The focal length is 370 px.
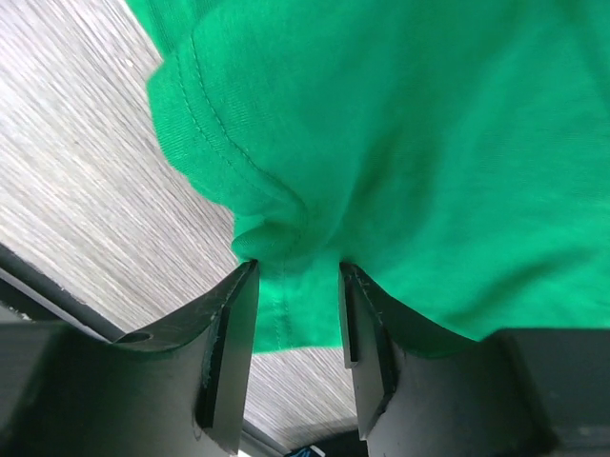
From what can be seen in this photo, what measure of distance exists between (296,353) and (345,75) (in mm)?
173

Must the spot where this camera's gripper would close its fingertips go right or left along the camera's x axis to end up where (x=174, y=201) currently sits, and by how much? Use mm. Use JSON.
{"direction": "left", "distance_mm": 49}

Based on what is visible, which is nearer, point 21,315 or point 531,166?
point 531,166

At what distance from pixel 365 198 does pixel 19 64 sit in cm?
11.6

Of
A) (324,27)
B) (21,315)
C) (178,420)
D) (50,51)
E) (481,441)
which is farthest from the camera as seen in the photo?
(21,315)

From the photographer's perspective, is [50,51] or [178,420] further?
[50,51]

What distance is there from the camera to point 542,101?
10.2 centimetres

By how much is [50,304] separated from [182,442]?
0.601 ft

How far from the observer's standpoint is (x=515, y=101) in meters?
0.103

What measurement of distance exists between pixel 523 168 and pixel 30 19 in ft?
0.500

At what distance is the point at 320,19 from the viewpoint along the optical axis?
86mm

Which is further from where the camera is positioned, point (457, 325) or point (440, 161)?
point (457, 325)

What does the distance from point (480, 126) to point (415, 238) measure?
0.047 m

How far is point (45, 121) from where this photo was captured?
0.125m

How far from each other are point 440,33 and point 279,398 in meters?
0.252

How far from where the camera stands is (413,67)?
9.8cm

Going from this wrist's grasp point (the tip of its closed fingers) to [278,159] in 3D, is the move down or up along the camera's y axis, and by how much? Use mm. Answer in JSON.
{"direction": "up", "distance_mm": 38}

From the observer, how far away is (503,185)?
0.122 m

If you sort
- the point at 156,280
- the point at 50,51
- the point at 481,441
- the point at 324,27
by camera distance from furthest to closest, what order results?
the point at 156,280
the point at 50,51
the point at 324,27
the point at 481,441

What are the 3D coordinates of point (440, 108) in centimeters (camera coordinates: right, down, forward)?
(3.8, -3.4, 10.6)

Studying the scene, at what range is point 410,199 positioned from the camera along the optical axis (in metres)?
0.128

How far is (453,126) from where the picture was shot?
109mm

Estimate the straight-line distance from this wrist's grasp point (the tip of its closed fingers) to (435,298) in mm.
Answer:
59

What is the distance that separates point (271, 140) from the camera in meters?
0.104

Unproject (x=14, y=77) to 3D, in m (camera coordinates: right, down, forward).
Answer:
(-0.091, -0.047, 0.115)

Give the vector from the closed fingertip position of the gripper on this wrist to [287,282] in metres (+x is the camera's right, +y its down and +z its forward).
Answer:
(-0.005, 0.005, 0.009)

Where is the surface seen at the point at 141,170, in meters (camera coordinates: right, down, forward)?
(-0.061, -0.021, 0.138)
